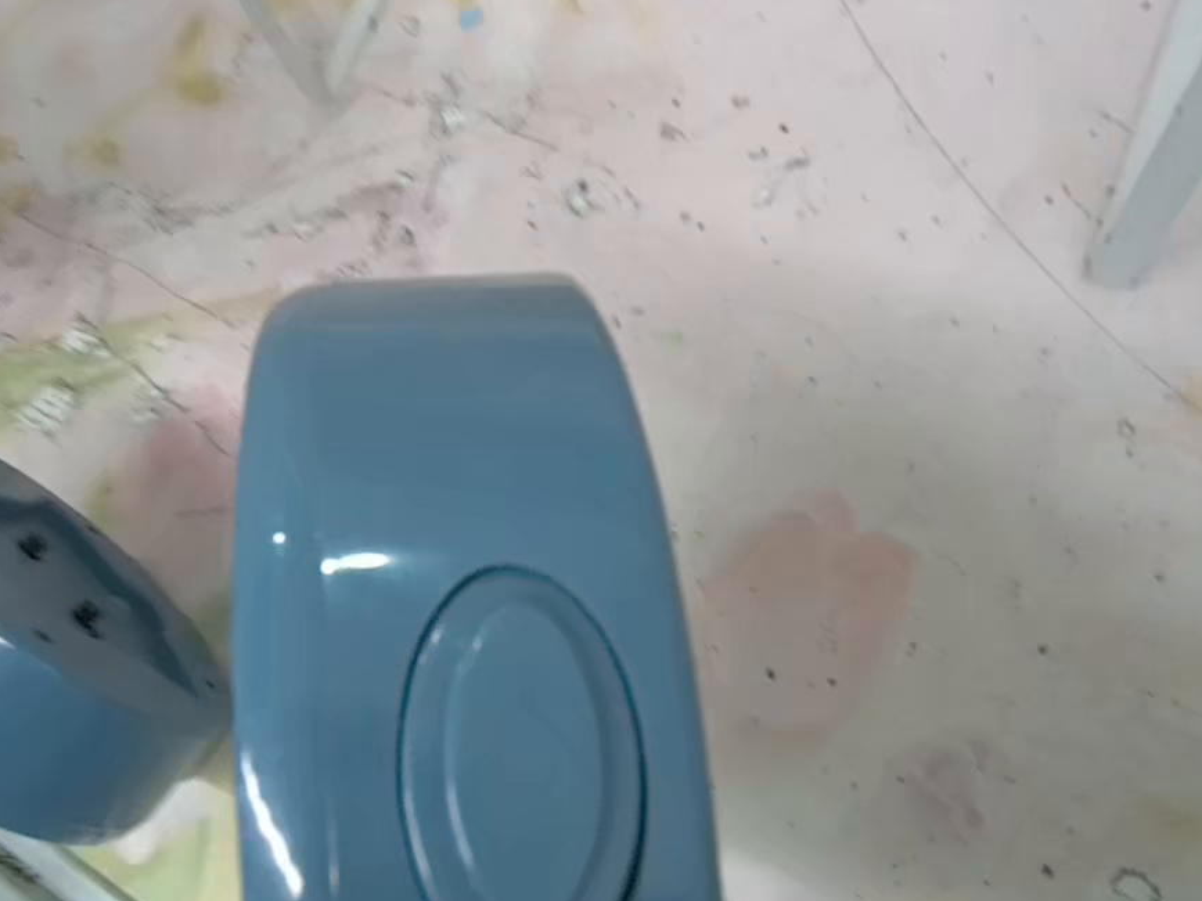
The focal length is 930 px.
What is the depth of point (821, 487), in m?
0.277
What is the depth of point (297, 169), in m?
0.371
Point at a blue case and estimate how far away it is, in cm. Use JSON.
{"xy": [472, 766], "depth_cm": 7.4}
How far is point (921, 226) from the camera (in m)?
0.289
